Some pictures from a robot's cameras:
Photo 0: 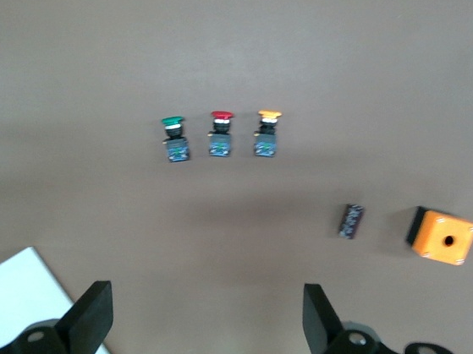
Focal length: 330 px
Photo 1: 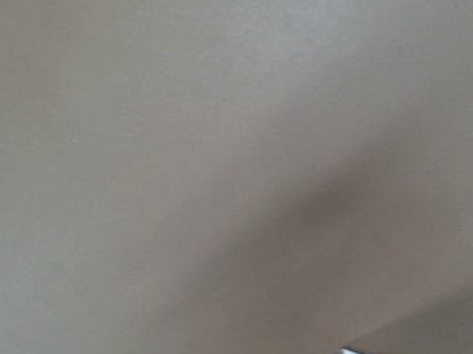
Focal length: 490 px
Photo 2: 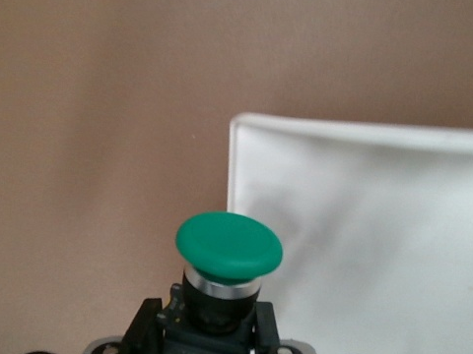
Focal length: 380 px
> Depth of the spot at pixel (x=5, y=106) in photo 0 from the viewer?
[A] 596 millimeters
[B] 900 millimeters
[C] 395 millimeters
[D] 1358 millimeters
A
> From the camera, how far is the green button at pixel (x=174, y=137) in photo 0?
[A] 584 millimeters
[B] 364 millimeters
A
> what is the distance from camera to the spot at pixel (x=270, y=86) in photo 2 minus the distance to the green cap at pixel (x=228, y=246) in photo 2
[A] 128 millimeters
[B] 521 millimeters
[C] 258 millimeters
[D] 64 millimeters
A
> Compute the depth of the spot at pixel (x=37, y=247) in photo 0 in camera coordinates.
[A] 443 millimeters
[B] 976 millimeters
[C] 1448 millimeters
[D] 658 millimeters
D
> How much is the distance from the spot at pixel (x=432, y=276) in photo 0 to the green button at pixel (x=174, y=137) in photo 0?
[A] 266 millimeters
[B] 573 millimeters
B
